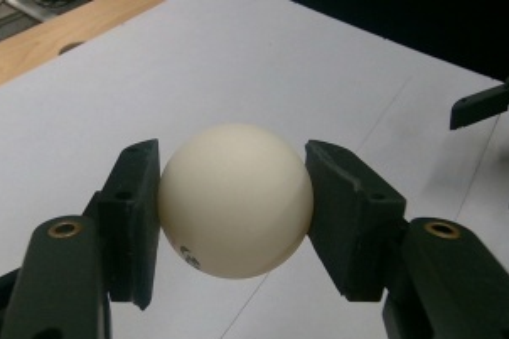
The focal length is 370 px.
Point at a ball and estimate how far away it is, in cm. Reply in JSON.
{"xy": [236, 199], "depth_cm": 9.7}
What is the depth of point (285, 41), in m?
0.429
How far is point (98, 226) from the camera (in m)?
0.082
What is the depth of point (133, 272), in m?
0.086
